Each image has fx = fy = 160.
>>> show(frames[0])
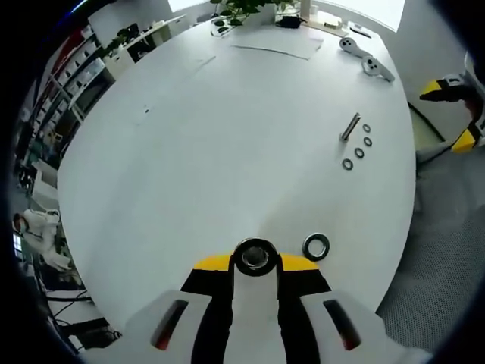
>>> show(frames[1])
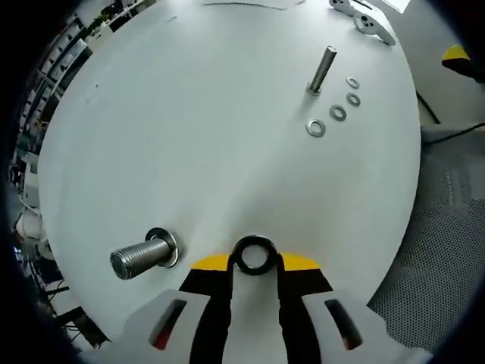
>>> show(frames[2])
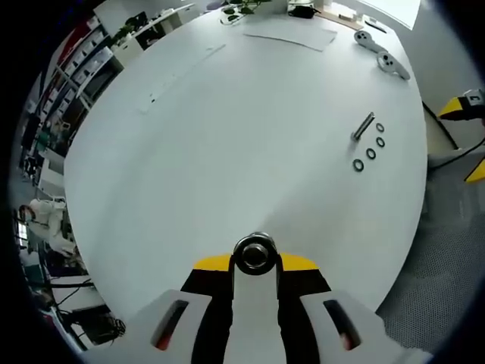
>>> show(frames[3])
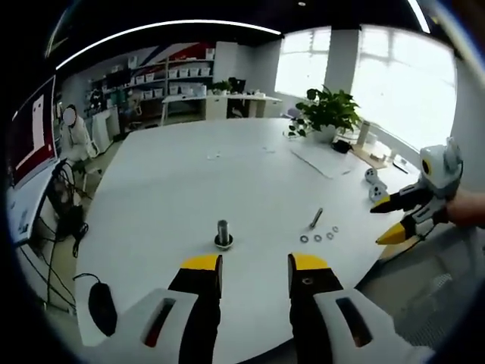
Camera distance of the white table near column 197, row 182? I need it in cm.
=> Roughly 45.9 cm.
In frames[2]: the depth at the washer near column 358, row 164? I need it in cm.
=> It's 19.4 cm away.
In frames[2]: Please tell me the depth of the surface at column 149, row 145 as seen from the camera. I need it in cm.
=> Looks like 25.1 cm.
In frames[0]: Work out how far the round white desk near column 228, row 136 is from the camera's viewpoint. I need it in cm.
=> The depth is 24.2 cm.
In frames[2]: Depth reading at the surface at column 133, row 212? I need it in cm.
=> The camera is 22.0 cm from the surface at column 133, row 212.
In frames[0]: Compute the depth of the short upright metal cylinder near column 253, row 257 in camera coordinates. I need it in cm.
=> Looks like 12.3 cm.
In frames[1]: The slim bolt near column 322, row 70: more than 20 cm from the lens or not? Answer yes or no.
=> No.
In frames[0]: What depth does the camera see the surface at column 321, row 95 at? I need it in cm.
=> Its depth is about 26.2 cm.
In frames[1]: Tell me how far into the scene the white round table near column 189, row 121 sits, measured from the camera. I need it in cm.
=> It's roughly 14.0 cm from the lens.
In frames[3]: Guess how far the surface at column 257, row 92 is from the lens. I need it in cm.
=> Its depth is about 342.0 cm.
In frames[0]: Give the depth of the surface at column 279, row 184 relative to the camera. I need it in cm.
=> About 21.0 cm.
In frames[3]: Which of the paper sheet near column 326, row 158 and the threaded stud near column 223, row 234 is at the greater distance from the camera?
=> The paper sheet is more distant.
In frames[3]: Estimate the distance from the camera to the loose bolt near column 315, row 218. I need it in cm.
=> 34.2 cm or so.
